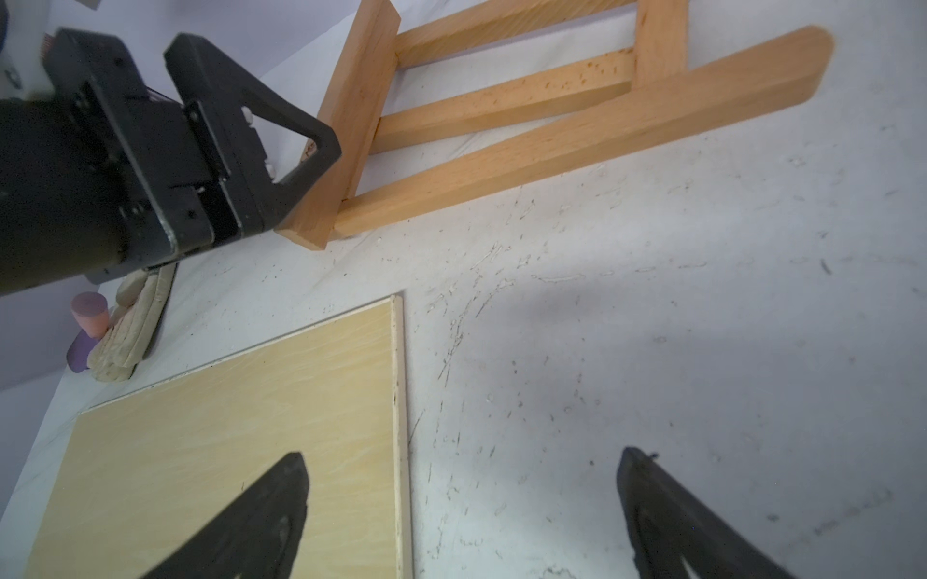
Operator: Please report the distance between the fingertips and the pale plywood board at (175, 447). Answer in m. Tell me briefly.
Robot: Something like 0.293 m.
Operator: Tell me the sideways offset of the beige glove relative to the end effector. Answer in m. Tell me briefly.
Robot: 0.354 m to the left, roughly.
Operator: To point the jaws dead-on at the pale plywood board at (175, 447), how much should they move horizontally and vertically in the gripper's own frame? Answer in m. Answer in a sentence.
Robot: You'd move 0.230 m to the left and 0.141 m down.
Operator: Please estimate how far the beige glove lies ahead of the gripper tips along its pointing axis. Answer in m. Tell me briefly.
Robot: Around 0.200 m to go.
